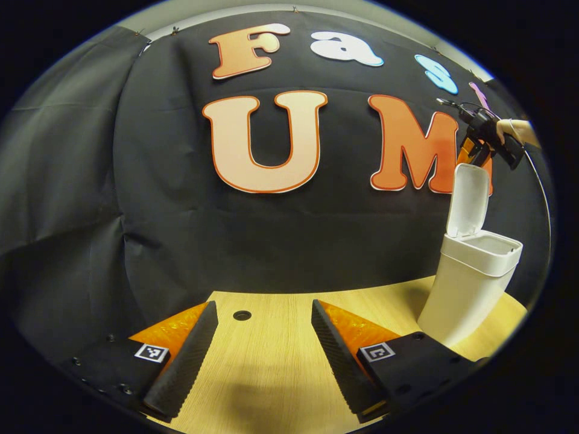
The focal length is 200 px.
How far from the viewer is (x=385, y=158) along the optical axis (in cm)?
45.4

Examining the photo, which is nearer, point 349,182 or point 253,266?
point 349,182

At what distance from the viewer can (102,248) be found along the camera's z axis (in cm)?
27.5

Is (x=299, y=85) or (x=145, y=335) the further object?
(x=299, y=85)

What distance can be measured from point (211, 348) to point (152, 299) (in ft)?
0.76

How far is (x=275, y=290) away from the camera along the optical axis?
0.59 meters

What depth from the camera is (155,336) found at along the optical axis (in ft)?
0.24

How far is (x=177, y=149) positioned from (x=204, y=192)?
0.16 meters

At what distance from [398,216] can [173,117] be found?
71.9 cm

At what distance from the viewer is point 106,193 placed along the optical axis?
29.6 cm

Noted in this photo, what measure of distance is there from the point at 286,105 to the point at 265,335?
0.66 metres

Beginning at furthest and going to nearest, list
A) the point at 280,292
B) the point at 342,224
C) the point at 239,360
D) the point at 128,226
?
the point at 280,292 → the point at 342,224 → the point at 128,226 → the point at 239,360

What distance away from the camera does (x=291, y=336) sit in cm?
40.5

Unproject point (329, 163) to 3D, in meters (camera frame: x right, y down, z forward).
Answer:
(0.103, -0.151, 0.460)

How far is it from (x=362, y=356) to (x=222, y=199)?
0.49 metres

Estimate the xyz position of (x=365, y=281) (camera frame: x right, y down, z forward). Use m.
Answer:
(0.265, 0.243, 0.589)

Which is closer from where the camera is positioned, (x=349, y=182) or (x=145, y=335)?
(x=145, y=335)

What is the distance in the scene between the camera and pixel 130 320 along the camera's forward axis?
0.993ft

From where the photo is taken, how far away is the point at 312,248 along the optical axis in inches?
21.12

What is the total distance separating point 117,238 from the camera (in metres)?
0.32

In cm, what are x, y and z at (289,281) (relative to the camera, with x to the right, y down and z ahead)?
(0.5, 23.2, 58.0)

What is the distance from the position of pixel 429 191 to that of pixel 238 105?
0.62 meters

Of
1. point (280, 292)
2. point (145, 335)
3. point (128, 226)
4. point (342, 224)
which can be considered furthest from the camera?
point (280, 292)
